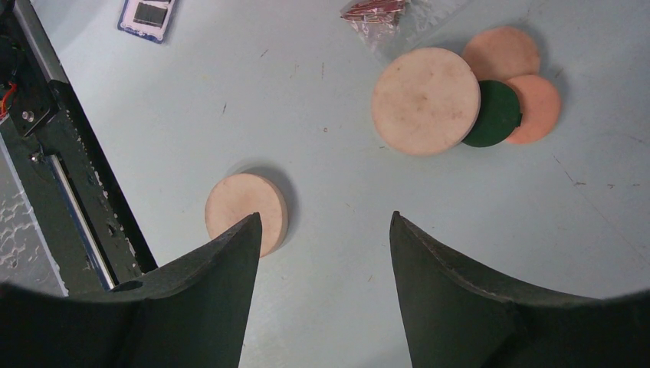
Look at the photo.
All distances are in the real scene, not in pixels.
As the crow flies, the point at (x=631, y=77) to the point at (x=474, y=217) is 15 cm.
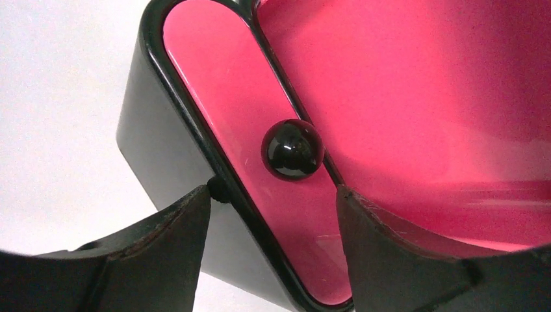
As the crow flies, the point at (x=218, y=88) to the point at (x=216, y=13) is 4 cm.
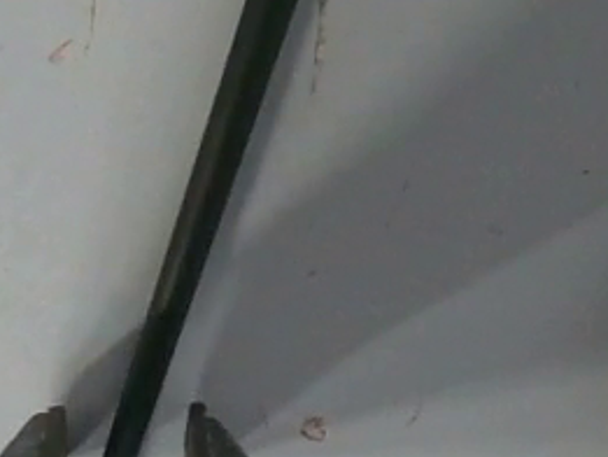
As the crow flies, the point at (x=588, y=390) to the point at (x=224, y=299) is 5 cm.
